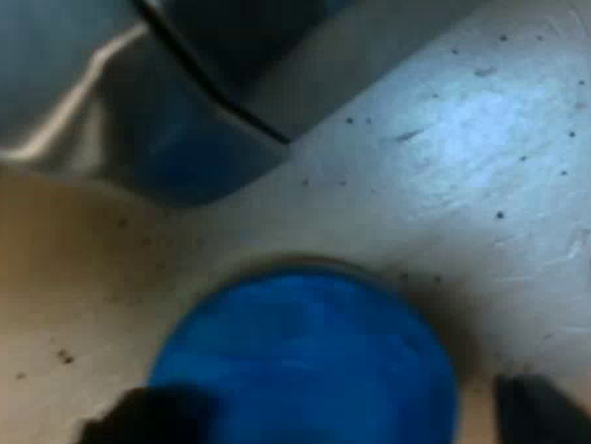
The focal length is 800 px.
What's the distance from my viewpoint to the blue tamper at <316, 357>? (in mm) Roughly is fine. It may not be in the frame, in which case answer "NOT_FOUND".
About 108 mm from the camera.

